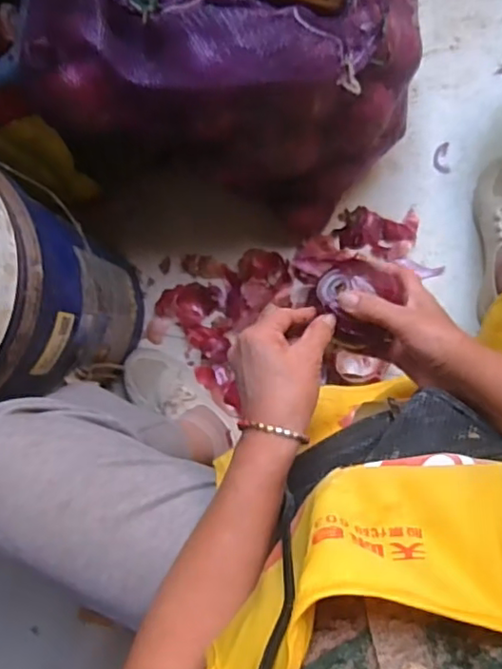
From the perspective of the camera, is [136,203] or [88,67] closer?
[88,67]

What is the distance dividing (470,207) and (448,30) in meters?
0.278

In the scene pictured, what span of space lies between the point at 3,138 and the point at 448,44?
2.144 feet

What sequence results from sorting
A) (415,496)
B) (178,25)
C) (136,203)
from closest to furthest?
(415,496)
(178,25)
(136,203)

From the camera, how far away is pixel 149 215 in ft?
3.225

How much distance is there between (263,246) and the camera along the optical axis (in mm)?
933

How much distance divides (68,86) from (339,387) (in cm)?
49.6

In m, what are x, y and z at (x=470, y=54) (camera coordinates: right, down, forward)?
(0.336, -0.426, 0.892)

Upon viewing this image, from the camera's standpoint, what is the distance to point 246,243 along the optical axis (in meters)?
0.937

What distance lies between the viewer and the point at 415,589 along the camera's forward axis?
25.1 cm

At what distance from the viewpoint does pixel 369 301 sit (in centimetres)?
50.0

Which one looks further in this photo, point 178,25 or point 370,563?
point 178,25

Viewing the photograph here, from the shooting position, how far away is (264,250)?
908 mm

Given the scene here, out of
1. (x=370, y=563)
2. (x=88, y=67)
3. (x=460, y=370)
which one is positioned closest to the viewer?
(x=370, y=563)

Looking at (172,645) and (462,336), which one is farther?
(462,336)

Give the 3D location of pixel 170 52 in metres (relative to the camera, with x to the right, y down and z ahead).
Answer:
(-0.079, -0.288, 0.632)

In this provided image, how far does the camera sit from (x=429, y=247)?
886mm

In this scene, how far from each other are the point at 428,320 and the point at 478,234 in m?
0.445

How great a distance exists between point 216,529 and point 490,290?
0.580m

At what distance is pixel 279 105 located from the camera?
66.0 cm

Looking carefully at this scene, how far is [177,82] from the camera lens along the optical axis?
0.645 meters

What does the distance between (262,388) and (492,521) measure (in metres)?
0.207

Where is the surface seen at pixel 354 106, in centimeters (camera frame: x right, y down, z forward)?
(12.1, -26.2, 68.7)
